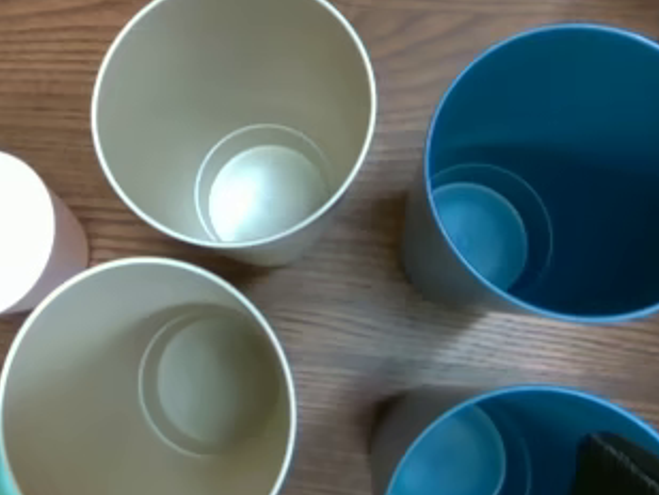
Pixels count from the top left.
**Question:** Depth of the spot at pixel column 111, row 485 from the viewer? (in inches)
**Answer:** Roughly 9.7in

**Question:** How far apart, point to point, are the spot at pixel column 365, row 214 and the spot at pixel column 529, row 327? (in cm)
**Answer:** Roughly 10.1cm

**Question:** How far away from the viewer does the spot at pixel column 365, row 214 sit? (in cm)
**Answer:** Roughly 37.8cm

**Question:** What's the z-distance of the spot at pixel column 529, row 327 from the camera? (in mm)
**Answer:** Roughly 372mm

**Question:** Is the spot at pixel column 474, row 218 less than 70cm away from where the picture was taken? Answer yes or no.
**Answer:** Yes

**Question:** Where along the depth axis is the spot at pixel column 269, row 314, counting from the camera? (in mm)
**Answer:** Roughly 370mm

